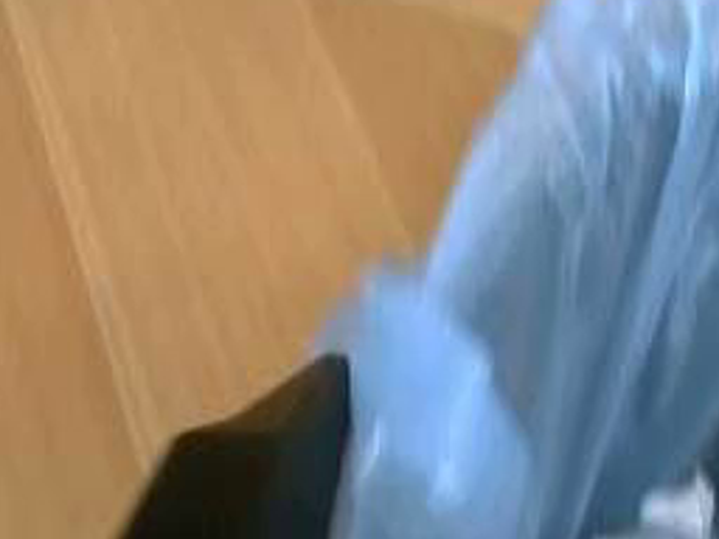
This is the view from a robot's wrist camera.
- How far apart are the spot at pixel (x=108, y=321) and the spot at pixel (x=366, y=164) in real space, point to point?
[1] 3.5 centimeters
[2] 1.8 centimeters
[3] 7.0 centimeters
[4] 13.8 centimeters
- [4]
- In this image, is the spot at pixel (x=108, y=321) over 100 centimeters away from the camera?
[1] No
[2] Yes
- [1]
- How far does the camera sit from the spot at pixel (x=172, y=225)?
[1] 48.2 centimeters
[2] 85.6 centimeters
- [1]
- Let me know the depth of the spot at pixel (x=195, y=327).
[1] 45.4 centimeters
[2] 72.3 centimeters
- [1]
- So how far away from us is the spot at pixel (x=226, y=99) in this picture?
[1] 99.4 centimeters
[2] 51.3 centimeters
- [2]
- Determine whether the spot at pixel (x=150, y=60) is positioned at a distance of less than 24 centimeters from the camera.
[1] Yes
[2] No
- [2]
